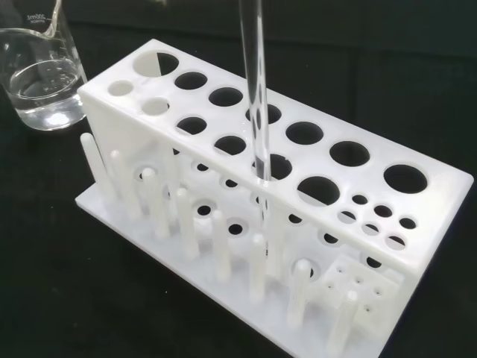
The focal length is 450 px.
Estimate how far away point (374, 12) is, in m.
0.51
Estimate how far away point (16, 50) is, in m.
0.34
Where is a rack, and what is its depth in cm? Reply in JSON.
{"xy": [245, 209], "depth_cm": 32.8}
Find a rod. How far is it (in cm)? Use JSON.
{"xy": [256, 96], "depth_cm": 19.0}
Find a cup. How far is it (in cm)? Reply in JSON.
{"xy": [38, 71], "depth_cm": 35.7}
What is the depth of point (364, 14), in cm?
50.6
